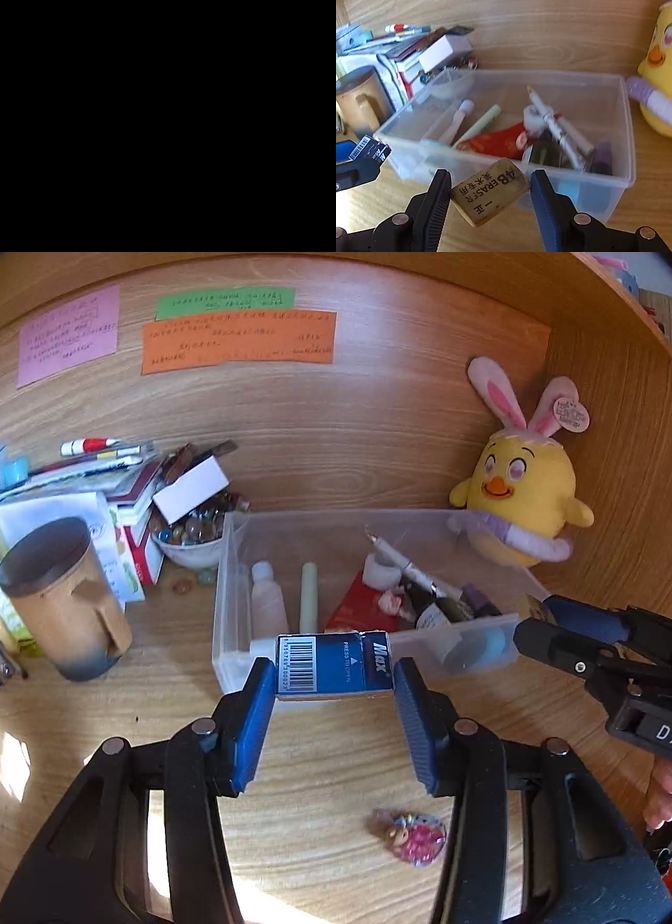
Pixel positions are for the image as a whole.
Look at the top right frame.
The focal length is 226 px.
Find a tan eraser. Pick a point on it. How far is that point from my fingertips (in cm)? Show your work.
Where the fingertips would meet: at (491, 182), depth ≈ 12.9 cm
Tan eraser: at (492, 195), depth ≈ 11.4 cm
Ahead = object depth - fingertip depth = 11.4 - 12.9 = -1.5 cm
Right of the fingertips ≈ 0.0 cm
Down from the fingertips ≈ 0.3 cm
Distance = √(ahead² + right² + down²) = √((-1.5)² + 0.0² + 0.3²) = 1.5 cm
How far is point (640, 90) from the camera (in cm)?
21.1
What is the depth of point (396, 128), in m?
0.26
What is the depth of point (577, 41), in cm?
33.8
